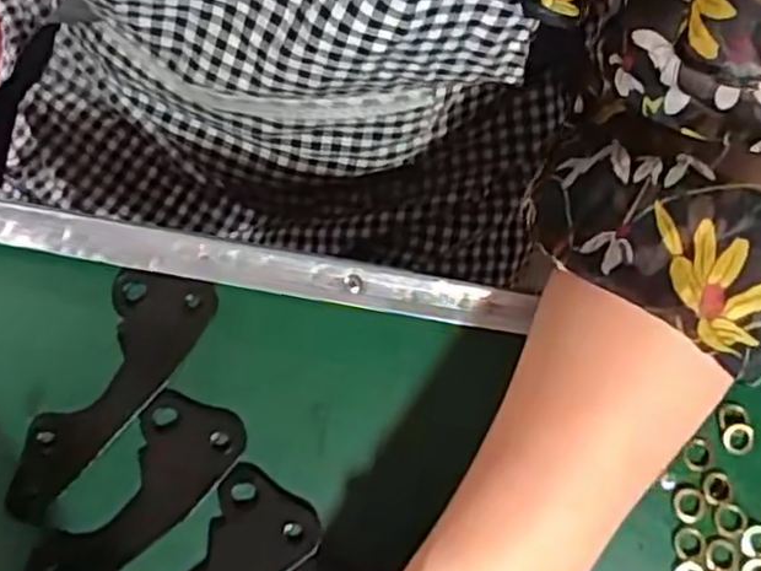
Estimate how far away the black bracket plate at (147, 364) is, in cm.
32.2
